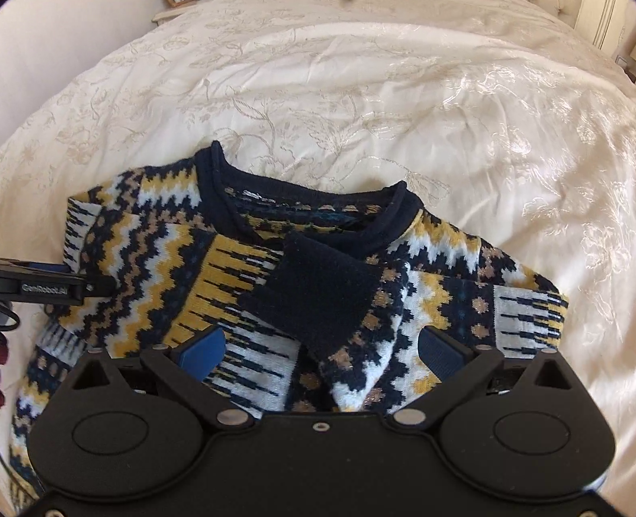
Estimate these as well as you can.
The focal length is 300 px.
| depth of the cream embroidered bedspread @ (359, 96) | 12.1 inches |
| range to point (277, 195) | 9.4 inches |
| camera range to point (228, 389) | 6.2 inches |
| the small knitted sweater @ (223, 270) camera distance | 7.7 inches |
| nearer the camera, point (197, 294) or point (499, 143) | Point (197, 294) |
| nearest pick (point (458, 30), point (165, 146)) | Point (165, 146) |
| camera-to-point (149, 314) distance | 7.1 inches |
